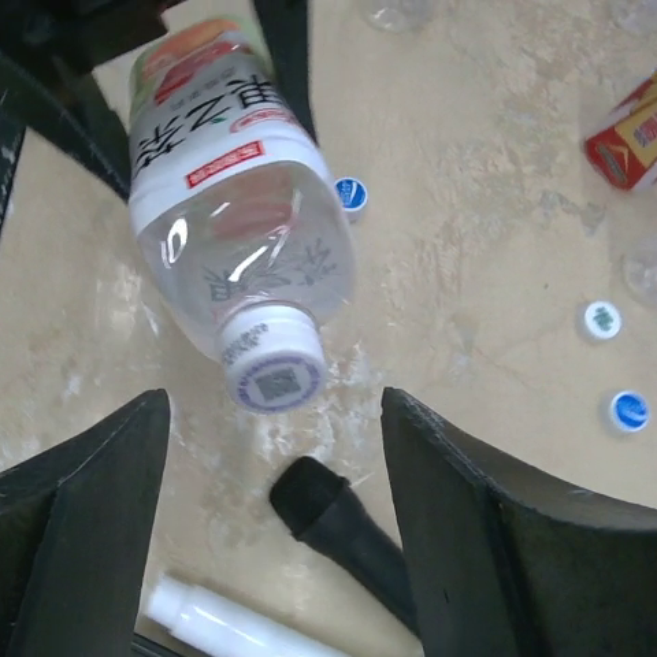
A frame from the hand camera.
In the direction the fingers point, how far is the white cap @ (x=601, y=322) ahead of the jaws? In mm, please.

around 184 millimeters

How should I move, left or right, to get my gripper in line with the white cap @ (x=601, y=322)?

right

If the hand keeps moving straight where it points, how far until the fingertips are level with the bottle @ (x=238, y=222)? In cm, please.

around 5.2 centimeters

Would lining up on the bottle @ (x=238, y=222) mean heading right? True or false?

false

